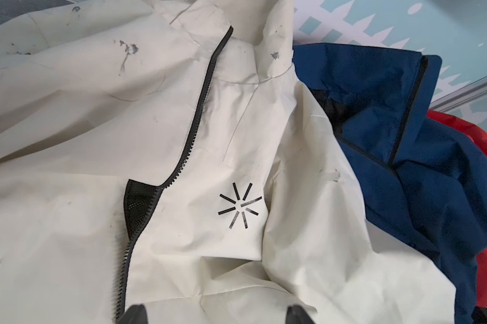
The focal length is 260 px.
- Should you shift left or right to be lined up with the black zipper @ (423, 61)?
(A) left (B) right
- B
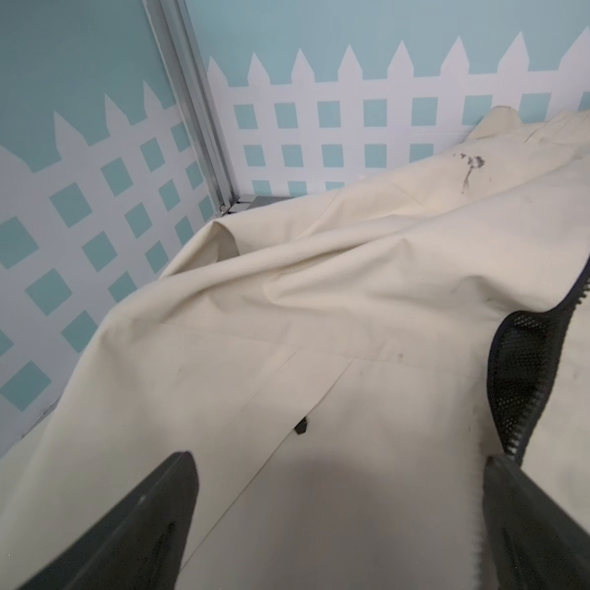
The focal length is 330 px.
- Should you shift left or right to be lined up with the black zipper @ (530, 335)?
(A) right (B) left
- A
